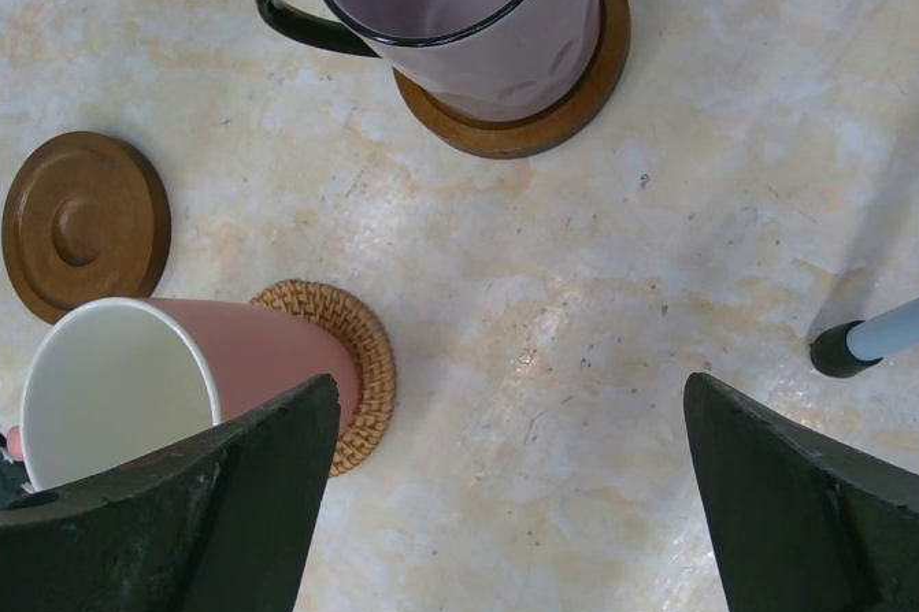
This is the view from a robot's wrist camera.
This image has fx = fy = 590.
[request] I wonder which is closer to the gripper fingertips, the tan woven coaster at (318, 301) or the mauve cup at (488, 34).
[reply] The mauve cup
